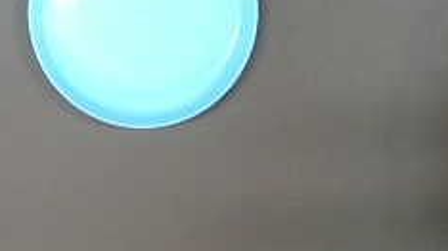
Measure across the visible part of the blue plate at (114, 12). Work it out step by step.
Actual size ≈ 18.4 cm
Endpoints: (29, 12), (257, 12)
Size in pixels = 257 - 29 = 228 px
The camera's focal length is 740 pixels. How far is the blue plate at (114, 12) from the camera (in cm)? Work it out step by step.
Distance = focal length × actual size / size in pixels = 740 × 18.4 / 228 = 59.7 cm
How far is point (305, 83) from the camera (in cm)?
61.8
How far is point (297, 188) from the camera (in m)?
0.63
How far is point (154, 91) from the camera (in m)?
0.62
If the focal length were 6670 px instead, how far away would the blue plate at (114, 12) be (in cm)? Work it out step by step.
Distance = focal length × actual size / size in pixels = 6670 × 18.4 / 228 = 538.3 cm
